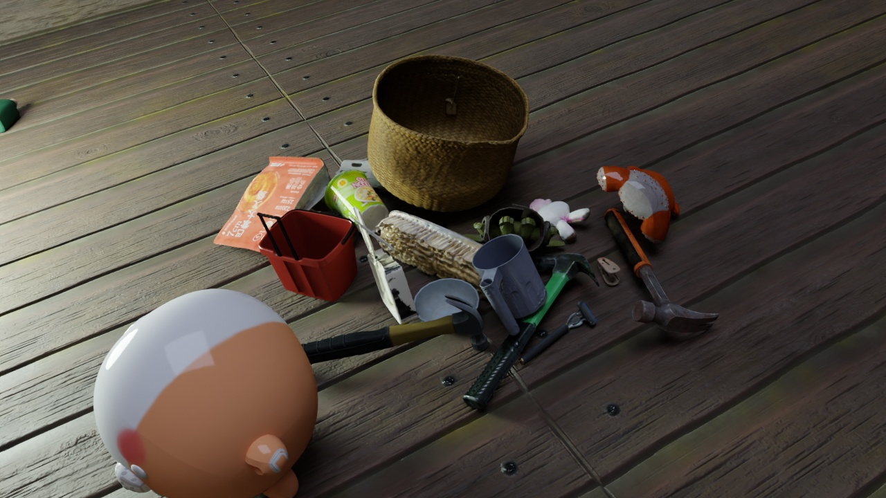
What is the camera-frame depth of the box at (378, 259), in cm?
100.2
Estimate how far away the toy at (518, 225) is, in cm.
107.7
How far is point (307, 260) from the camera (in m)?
1.015
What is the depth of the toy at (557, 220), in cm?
117.6
